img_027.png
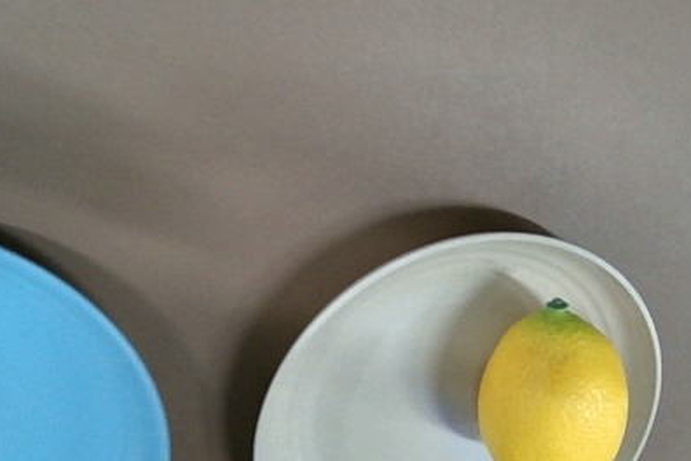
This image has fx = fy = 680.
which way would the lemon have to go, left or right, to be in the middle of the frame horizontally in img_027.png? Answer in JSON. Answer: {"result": "left"}
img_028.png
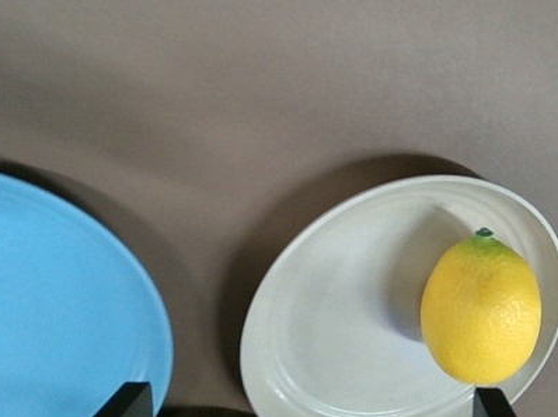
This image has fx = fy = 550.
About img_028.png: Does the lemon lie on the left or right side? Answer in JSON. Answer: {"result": "right"}
